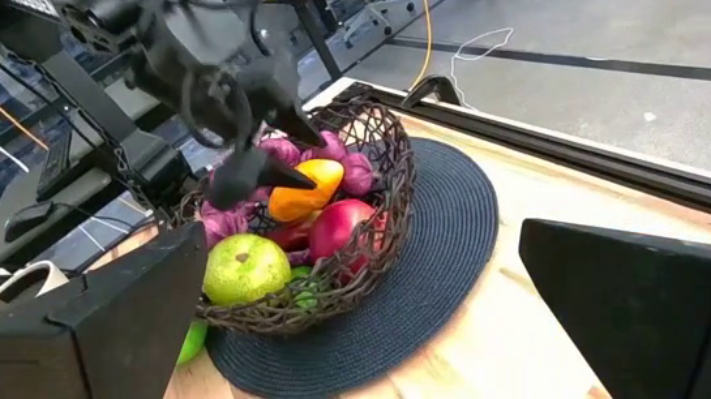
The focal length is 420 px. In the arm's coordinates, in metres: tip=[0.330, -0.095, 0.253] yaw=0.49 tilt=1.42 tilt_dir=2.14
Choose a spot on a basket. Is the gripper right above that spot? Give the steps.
Basket: at (325, 294)
Going straight down, the gripper lands: below the image
Error right in the image ≈ -0.100 m
Error up in the image ≈ 0.157 m
Image right, in the arm's axes = (cos(yaw), sin(yaw)) = (cos(0.49), sin(0.49)) = (0.882, 0.471)
Image up, in the arm's axes = (-sin(yaw), cos(yaw)) = (-0.471, 0.882)
Move = error right × image right + error up × image up = -0.100 × (0.882, 0.471) + 0.157 × (-0.471, 0.882) = (-0.162, 0.091) m
Target = tip + move = (0.330, -0.095) + (-0.162, 0.091) = (0.168, -0.004) m
Length of the move = √((-0.162)² + 0.091²) = 0.186 m
Lined up (within 0.02 m)? 0.186 ≥ 0.02, so no
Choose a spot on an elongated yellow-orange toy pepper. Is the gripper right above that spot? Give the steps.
Elongated yellow-orange toy pepper: at (294, 202)
Going straight down, the gripper lands: below the image
Error right in the image ≈ -0.135 m
Error up in the image ≈ 0.297 m
Image right, in the arm's axes = (cos(yaw), sin(yaw)) = (cos(0.49), sin(0.49)) = (0.882, 0.471)
Image up, in the arm's axes = (-sin(yaw), cos(yaw)) = (-0.471, 0.882)
Move = error right × image right + error up × image up = -0.135 × (0.882, 0.471) + 0.297 × (-0.471, 0.882) = (-0.259, 0.198) m
Target = tip + move = (0.330, -0.095) + (-0.259, 0.198) = (0.071, 0.103) m
Length of the move = √((-0.259)² + 0.198²) = 0.326 m
Lined up (within 0.02 m)? 0.326 ≥ 0.02, so no
